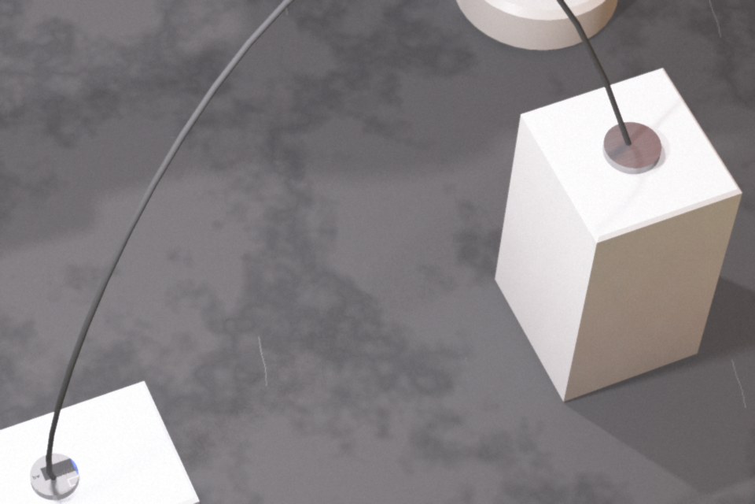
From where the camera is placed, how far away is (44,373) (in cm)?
139.2

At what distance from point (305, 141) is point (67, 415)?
23.6cm

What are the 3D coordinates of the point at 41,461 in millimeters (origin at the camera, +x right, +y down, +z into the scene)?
(-168, 105, 1322)

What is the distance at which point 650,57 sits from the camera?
1.537m

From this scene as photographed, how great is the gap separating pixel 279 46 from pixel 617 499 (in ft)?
1.133

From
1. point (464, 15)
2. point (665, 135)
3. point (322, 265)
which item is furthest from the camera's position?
point (464, 15)

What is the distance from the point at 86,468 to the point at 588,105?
311mm

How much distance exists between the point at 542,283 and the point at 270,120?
21.4 centimetres

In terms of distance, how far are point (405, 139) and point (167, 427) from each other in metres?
0.230

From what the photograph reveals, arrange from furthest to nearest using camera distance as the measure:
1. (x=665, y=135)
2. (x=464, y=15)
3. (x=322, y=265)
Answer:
(x=464, y=15) → (x=322, y=265) → (x=665, y=135)

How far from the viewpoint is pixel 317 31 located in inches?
60.43

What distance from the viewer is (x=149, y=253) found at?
1.439m

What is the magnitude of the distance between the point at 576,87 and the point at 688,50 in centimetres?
7.4

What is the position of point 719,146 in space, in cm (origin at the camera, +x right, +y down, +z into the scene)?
(19.4, -6.0, 150.2)

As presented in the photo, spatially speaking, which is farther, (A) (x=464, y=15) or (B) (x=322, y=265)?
(A) (x=464, y=15)

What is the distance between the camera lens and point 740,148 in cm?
150.2

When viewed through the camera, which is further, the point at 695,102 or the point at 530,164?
the point at 695,102

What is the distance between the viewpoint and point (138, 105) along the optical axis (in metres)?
1.497

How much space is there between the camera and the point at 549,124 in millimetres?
1314

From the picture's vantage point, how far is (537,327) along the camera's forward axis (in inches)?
55.03

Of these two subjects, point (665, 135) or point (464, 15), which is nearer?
point (665, 135)

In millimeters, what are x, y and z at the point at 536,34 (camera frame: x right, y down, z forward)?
(92, -125, 1519)

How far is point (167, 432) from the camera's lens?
1.343m
